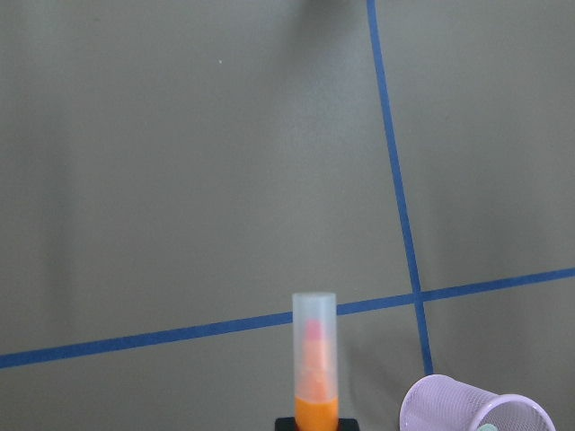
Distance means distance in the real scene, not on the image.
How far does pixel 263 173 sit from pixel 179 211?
0.086 meters

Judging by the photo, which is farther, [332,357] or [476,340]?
[476,340]

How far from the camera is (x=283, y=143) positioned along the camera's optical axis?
407 mm

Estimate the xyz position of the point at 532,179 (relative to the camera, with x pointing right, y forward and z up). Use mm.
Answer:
(284, 483, 44)

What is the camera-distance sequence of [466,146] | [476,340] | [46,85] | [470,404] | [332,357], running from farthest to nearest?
[466,146] > [476,340] > [46,85] > [470,404] > [332,357]

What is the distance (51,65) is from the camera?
1.182 ft

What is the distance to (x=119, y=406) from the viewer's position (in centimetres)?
33.7

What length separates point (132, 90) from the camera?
376 millimetres

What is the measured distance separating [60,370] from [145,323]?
0.071m

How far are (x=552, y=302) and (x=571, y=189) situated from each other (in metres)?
0.139

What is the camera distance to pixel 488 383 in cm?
43.0

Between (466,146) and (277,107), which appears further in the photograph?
(466,146)

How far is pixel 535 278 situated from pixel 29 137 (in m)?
0.524

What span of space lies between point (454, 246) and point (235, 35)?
0.311 m

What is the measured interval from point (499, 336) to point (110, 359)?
15.07 inches

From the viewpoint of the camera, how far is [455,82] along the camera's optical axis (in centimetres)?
47.2

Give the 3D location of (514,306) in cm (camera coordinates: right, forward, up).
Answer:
(24.6, 45.2, -9.7)

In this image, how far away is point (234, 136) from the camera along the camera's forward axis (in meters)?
0.395

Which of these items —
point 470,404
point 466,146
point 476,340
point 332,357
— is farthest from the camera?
point 466,146

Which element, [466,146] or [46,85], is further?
[466,146]

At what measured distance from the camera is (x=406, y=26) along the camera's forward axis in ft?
1.524

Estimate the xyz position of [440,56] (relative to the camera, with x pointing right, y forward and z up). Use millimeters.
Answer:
(173, 471, 183)

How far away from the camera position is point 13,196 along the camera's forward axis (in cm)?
33.9
